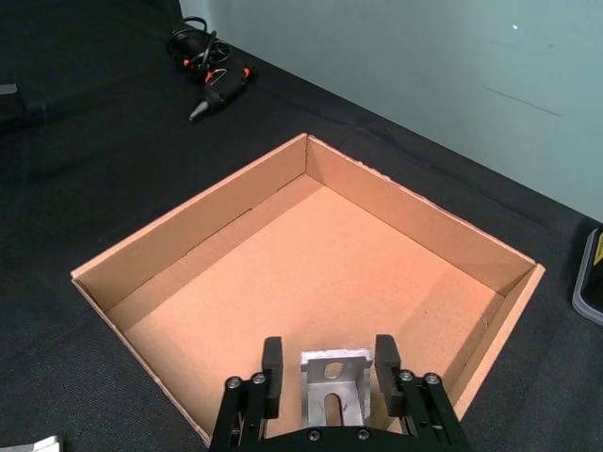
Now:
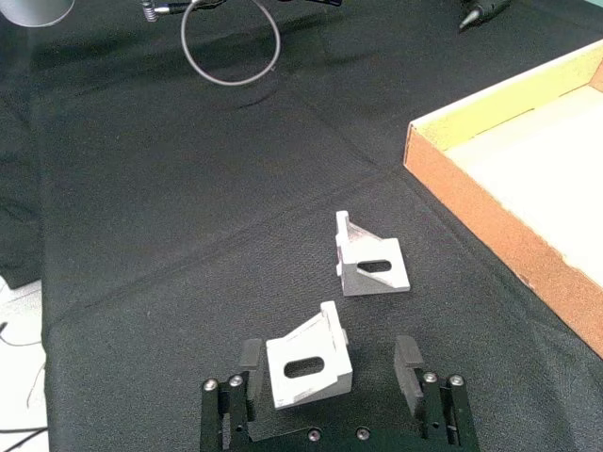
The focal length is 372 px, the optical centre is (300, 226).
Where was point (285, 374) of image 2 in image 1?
out of view
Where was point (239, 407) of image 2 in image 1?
on the gripper
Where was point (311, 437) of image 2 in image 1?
on the gripper
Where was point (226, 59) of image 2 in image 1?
out of view
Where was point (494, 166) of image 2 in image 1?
[202, 290]
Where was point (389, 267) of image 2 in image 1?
out of view
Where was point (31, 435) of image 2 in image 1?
out of view
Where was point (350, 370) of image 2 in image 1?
out of view
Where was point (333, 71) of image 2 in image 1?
[37, 187]
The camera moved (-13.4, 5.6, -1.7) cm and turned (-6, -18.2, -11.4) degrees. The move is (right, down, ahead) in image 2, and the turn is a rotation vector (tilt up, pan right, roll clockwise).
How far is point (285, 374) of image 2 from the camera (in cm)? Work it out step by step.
Same point in image 1: out of view, so can't triangulate
Depth by eye ≈ 19.6 cm
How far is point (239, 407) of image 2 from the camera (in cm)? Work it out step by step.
Same point in image 1: it moves with the camera, so can't triangulate
Depth by eye ≈ 12.6 cm
